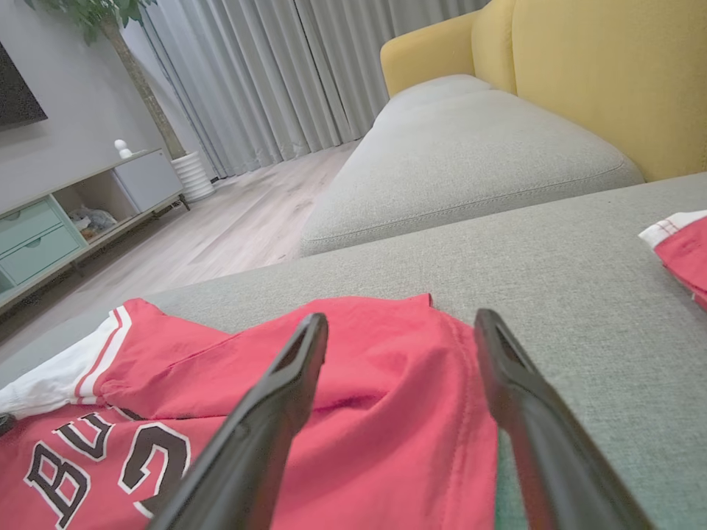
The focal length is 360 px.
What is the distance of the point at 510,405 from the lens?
74mm

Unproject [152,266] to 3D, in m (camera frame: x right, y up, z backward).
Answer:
(-1.027, -0.014, -1.984)

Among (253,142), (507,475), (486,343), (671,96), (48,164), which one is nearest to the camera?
(486,343)

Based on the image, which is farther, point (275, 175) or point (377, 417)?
point (275, 175)

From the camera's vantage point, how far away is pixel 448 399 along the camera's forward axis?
146 millimetres

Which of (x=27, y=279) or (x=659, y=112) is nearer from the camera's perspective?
(x=659, y=112)

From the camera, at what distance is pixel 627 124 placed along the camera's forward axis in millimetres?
536

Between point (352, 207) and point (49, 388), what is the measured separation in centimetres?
44.5

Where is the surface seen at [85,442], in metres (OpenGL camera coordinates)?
(-0.161, -0.107, -0.224)

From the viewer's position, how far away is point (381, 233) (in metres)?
0.558

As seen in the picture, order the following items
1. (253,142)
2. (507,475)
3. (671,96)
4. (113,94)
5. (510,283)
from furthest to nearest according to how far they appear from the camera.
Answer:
1. (253,142)
2. (113,94)
3. (671,96)
4. (510,283)
5. (507,475)

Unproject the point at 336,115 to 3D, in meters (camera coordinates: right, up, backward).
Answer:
(-0.144, 1.400, -3.554)

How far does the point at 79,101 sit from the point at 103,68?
0.434m

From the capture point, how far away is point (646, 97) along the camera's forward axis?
475 mm

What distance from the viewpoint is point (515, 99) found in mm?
1040

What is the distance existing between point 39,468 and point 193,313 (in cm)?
17.3

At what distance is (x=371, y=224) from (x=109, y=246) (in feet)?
9.318

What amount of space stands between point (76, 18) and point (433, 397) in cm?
365.5

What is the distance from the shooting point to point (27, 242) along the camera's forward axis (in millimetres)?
1895

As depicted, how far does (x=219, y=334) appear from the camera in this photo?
0.297m

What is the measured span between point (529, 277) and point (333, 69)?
361.1 centimetres

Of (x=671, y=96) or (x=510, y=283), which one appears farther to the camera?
(x=671, y=96)

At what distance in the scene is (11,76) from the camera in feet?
7.363
